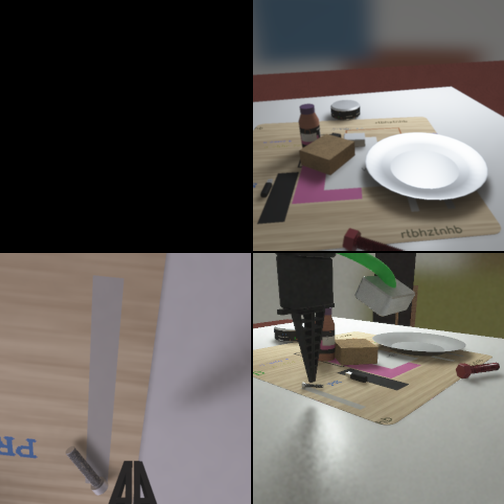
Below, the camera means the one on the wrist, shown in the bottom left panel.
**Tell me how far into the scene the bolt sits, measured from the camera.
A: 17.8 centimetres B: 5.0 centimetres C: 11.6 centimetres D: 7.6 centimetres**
A

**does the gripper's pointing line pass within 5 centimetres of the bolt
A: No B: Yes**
B

